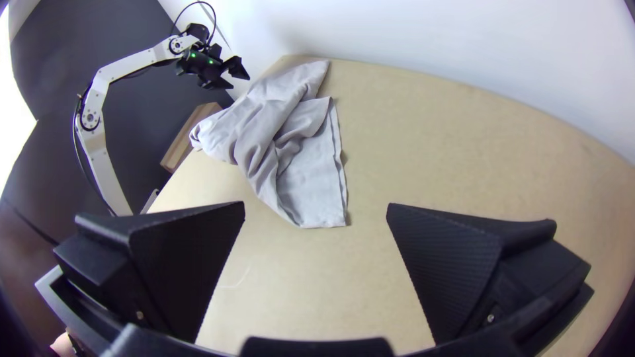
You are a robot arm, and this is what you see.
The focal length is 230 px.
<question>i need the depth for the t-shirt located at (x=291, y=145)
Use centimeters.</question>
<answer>approx. 43.7 centimeters</answer>
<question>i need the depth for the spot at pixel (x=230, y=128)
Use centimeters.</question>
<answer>approx. 52.3 centimeters</answer>
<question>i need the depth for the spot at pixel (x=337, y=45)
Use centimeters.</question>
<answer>approx. 57.2 centimeters</answer>
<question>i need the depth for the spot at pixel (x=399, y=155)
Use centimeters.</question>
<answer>approx. 35.9 centimeters</answer>
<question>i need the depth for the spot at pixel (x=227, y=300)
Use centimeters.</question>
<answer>approx. 30.8 centimeters</answer>
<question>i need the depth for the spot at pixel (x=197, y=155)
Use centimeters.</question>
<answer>approx. 59.1 centimeters</answer>
